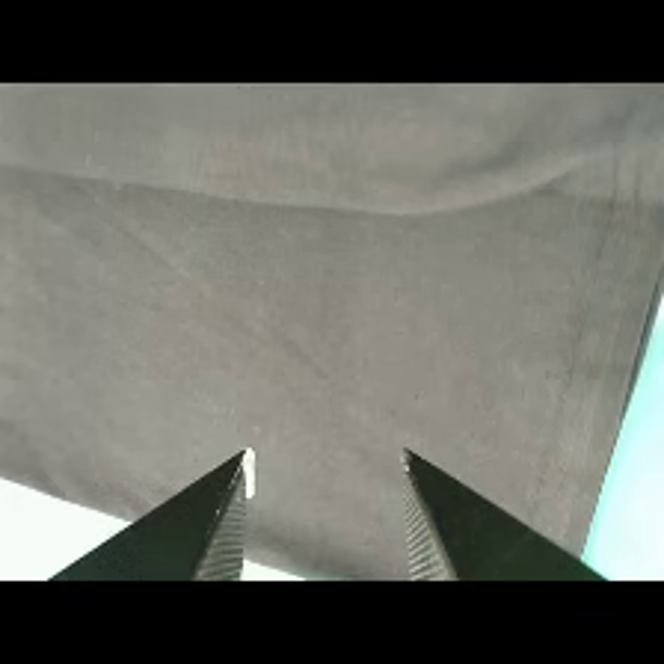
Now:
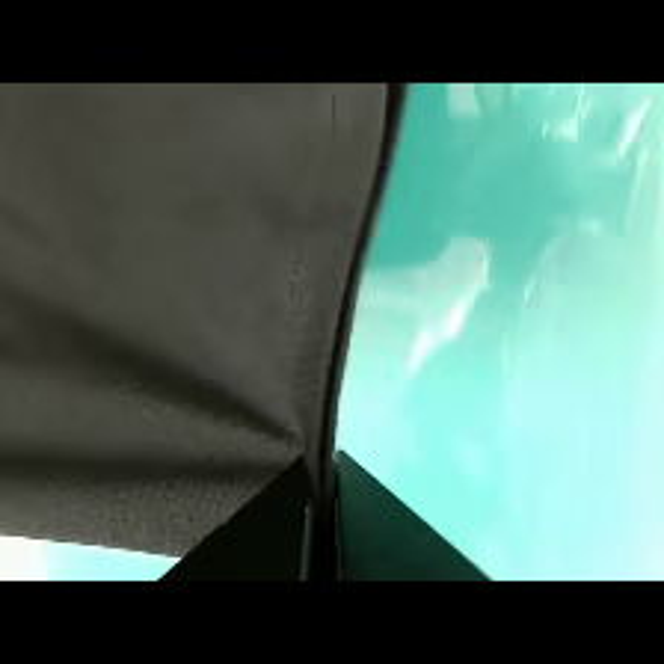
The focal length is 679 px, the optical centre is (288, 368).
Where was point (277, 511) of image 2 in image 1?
on the gripper
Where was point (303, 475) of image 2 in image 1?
on the gripper
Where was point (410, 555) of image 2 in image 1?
on the gripper
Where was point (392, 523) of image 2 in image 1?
on the gripper
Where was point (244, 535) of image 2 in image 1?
on the gripper
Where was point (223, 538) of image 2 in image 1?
on the gripper
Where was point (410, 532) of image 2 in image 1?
on the gripper
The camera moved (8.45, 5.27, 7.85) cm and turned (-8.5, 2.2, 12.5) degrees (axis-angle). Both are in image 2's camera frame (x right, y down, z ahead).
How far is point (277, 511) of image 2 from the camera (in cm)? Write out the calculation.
Match in image 1: it moves with the camera, so can't triangulate
Depth by eye ≈ 12.8 cm
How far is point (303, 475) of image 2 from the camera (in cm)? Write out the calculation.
Match in image 1: it moves with the camera, so can't triangulate
Depth by eye ≈ 14.9 cm
